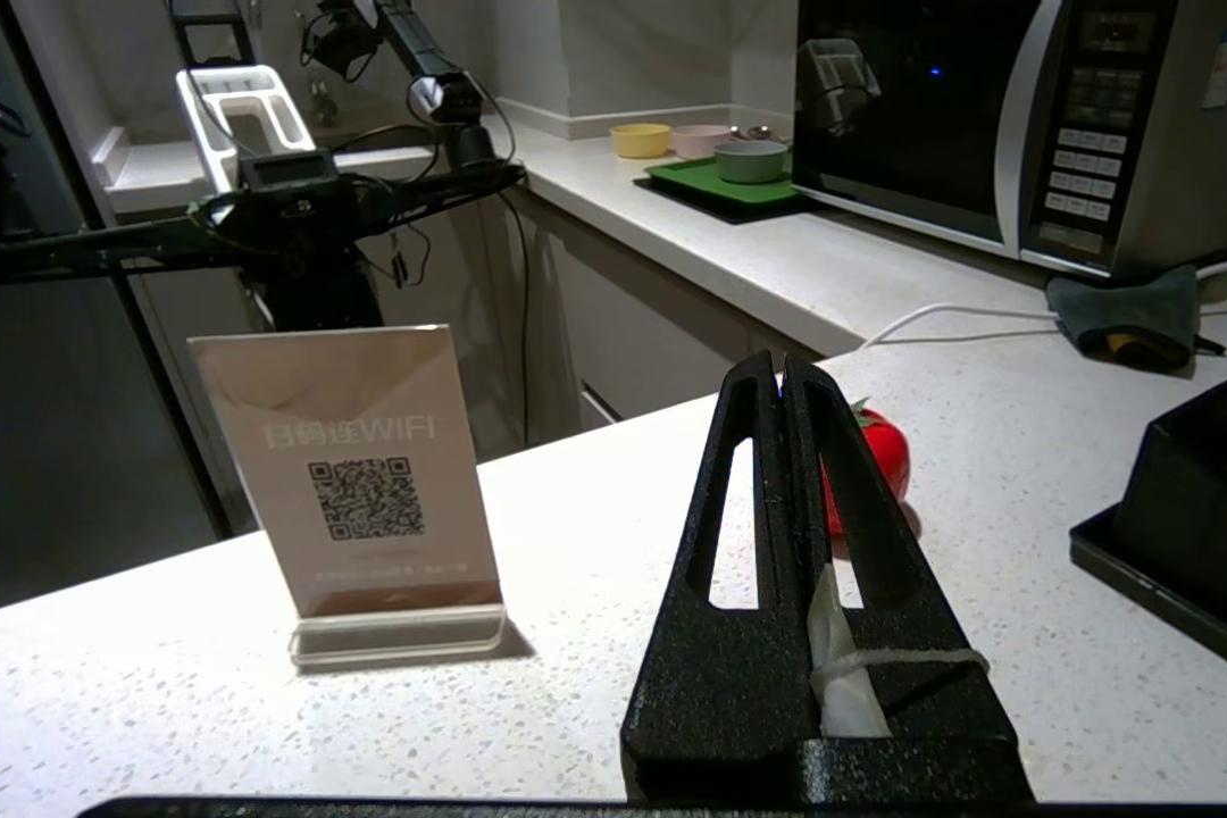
The distance between the lens and the QR-code sign is 32 centimeters.
The QR-code sign is roughly 4 centimeters across.
